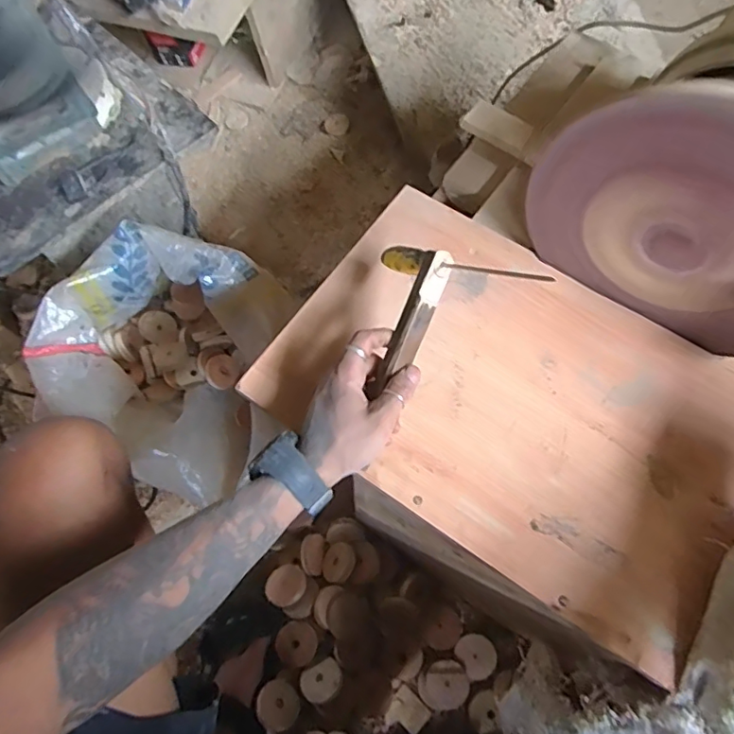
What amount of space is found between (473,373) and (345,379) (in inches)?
5.59

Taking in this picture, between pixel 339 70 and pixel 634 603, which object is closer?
pixel 634 603

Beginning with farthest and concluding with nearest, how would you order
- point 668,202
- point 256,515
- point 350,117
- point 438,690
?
1. point 350,117
2. point 438,690
3. point 668,202
4. point 256,515

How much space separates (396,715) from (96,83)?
89.6 centimetres

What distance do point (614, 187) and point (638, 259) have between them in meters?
0.074

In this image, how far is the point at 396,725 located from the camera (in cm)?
66.0

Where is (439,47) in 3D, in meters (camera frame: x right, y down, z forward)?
(0.144, -0.636, 1.069)

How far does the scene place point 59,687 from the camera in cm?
31.2

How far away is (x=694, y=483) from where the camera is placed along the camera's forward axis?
46.3 cm

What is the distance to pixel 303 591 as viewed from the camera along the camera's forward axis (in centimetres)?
68.7

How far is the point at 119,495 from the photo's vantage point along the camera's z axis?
488mm

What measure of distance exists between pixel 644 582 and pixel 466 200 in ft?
1.498

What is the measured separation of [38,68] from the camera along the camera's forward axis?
0.532m

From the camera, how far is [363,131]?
1126 millimetres

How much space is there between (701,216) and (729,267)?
5.1 cm

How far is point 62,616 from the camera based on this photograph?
0.328m

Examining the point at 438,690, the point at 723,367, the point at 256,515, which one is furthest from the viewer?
the point at 438,690

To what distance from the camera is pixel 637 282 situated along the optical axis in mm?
500

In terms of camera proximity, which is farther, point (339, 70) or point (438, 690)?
point (339, 70)

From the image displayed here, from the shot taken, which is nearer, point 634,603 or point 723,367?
point 634,603

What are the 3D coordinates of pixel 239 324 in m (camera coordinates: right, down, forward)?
(-0.177, -0.059, 0.748)

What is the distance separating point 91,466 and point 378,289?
313 mm

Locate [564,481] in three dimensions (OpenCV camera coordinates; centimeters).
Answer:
(17.1, 10.0, 46.5)
